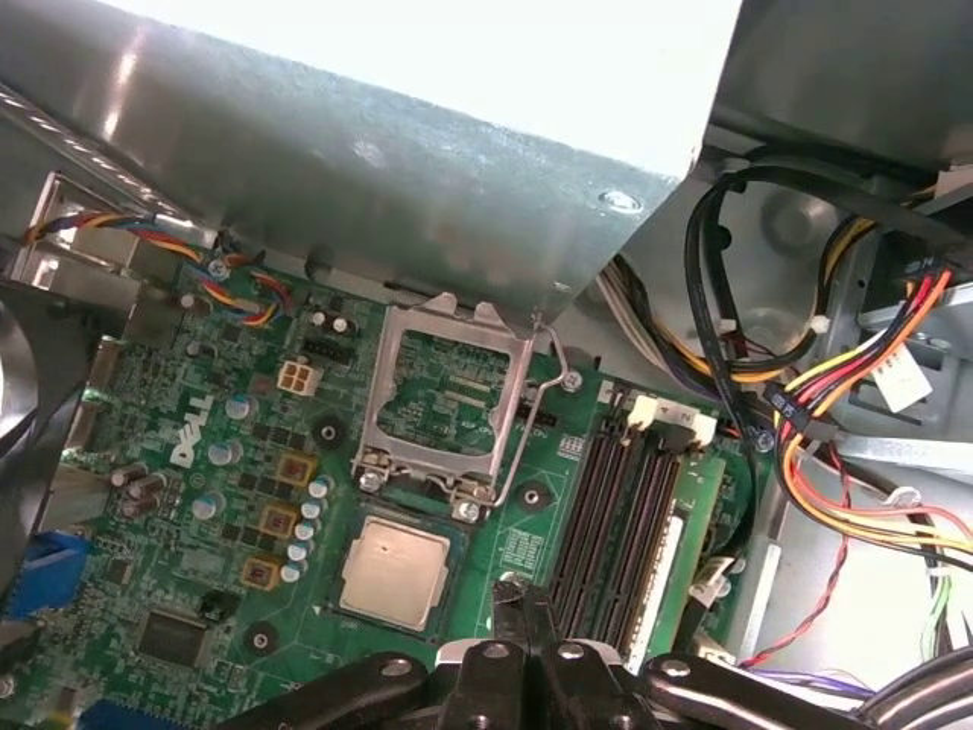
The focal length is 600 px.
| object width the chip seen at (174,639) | 1.5 centimeters |
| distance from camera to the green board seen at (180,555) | 20.9 centimeters |
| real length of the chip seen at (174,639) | 2.2 centimeters |
